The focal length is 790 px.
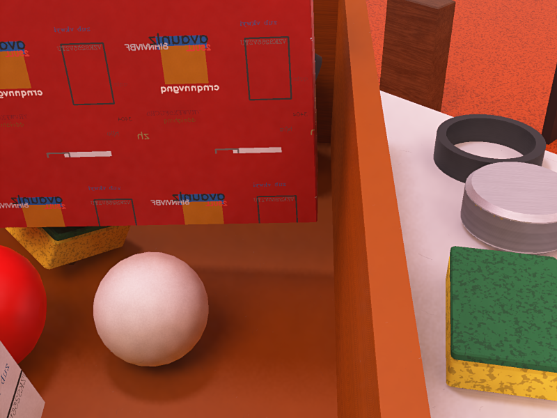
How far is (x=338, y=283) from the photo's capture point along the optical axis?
49.0cm

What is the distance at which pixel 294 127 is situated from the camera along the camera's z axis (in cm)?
43.9

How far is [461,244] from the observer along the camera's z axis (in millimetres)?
590

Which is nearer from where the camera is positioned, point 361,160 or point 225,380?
point 361,160

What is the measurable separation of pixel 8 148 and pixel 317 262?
224 mm

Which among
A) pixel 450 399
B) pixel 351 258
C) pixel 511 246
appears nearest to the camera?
pixel 351 258

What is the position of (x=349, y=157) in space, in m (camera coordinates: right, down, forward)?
(0.037, -0.027, 0.414)

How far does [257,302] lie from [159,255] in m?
0.09

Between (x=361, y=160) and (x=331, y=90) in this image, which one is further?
(x=331, y=90)

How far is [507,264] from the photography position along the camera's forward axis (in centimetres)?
52.3

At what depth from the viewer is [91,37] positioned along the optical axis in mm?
416

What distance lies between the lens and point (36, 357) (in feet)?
1.57

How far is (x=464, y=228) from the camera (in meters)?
0.61

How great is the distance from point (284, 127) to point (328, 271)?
149mm

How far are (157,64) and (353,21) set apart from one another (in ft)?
0.46

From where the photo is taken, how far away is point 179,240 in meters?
0.58

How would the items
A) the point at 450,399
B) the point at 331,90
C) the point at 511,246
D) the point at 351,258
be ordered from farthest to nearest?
1. the point at 331,90
2. the point at 511,246
3. the point at 450,399
4. the point at 351,258

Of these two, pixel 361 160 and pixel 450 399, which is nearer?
pixel 361 160

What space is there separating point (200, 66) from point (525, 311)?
244 mm

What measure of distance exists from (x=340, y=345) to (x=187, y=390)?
93 millimetres

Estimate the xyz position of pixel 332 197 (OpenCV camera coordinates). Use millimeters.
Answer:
(43, -9, 628)

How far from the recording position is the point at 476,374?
45.6cm

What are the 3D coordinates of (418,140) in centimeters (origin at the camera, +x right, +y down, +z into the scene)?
(12.8, -6.3, 73.1)
